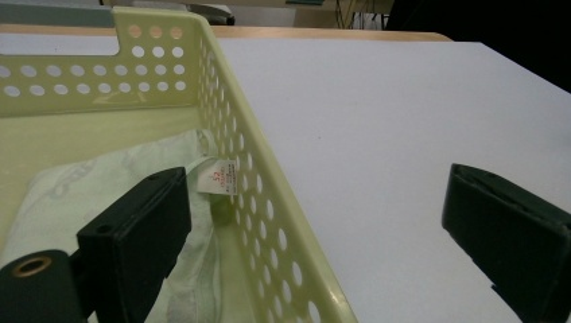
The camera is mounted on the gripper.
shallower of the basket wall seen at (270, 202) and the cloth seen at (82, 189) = the basket wall
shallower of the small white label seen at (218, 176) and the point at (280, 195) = the point at (280, 195)
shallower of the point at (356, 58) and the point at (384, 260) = the point at (384, 260)
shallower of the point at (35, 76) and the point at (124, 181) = the point at (124, 181)
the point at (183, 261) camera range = 15.4 centimetres
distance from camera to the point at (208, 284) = 15.7 centimetres
